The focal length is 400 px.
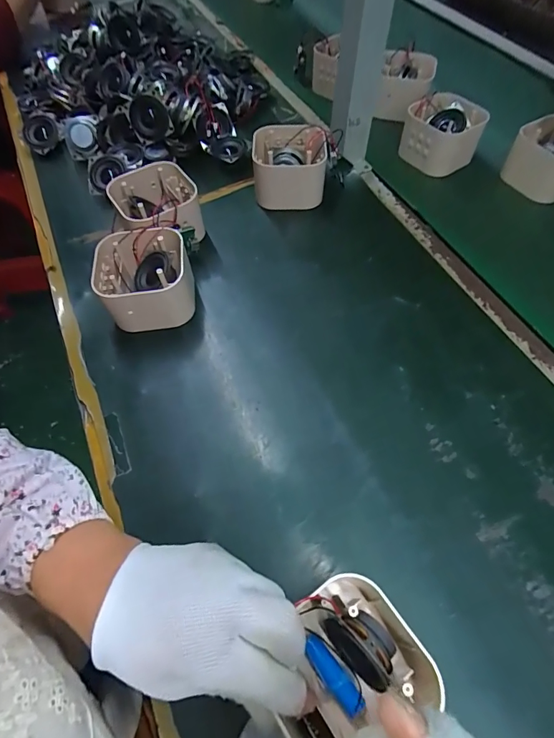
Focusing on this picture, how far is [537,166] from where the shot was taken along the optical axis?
1.667ft

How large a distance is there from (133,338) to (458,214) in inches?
19.62

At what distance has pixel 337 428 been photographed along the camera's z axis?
14.27 inches

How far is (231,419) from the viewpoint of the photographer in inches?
14.48

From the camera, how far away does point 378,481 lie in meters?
0.339

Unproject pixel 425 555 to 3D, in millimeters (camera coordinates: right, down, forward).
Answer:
(114, 144, 306)

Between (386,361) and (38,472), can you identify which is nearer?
(38,472)

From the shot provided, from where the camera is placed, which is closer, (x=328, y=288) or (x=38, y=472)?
(x=38, y=472)

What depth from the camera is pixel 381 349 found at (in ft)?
1.279

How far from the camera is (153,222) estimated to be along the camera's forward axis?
420 mm

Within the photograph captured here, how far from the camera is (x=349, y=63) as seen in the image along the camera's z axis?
1.471 ft

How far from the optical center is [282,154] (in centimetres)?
48.5

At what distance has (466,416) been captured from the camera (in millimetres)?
362

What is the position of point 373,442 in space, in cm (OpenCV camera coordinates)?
(8.6, 6.6, 35.5)

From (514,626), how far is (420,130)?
55.8 cm

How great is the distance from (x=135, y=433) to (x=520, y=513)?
33.4 cm

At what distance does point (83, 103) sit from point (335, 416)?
583mm

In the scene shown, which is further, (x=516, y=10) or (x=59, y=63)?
(x=516, y=10)

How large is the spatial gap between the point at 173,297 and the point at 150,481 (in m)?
0.171

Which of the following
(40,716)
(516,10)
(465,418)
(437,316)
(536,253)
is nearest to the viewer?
(40,716)

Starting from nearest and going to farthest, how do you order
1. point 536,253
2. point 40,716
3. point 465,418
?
1. point 40,716
2. point 465,418
3. point 536,253

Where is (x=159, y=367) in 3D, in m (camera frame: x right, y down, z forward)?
(-0.120, -0.002, 0.404)

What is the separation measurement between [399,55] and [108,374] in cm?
63.1
